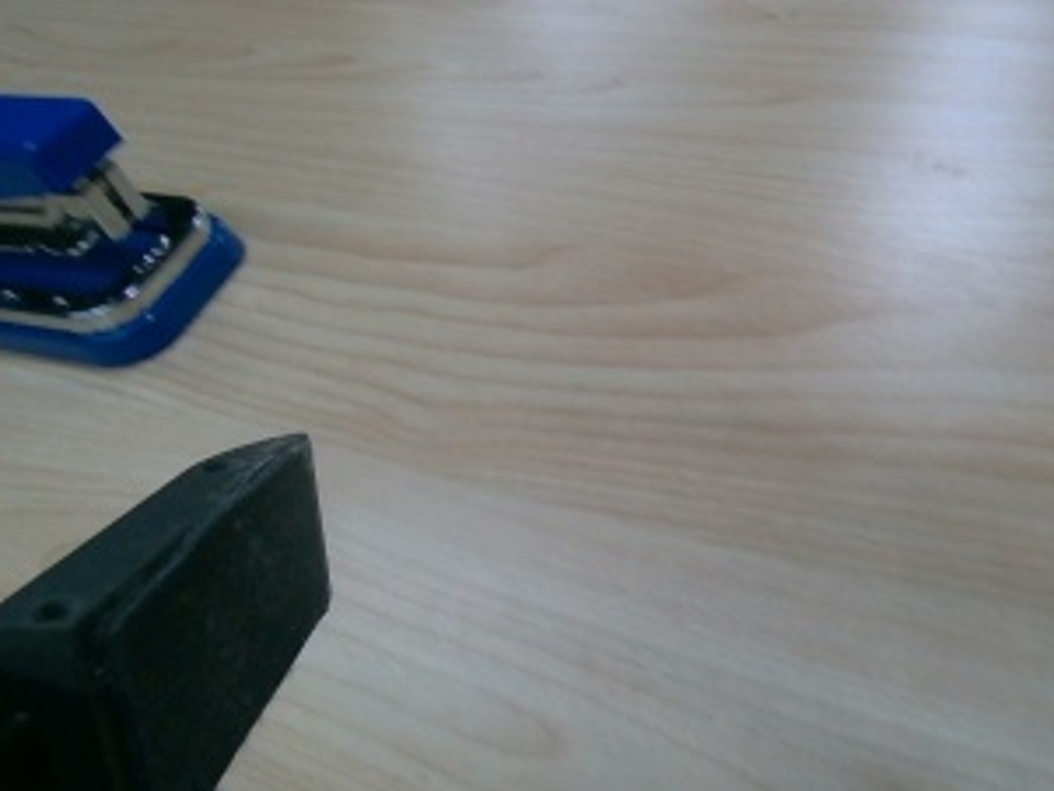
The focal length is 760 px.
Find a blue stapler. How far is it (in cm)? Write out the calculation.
Pixel: (68, 267)
Edges: (70, 99), (70, 358)
Apparent size = 358 - 99 = 259 px
True size ≈ 6.7 cm
Depth = focal length · true size / apparent size = 760 · 6.7 / 259 = 19.7 cm
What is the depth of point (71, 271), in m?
0.209
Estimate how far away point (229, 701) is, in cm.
6.9
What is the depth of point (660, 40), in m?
0.303
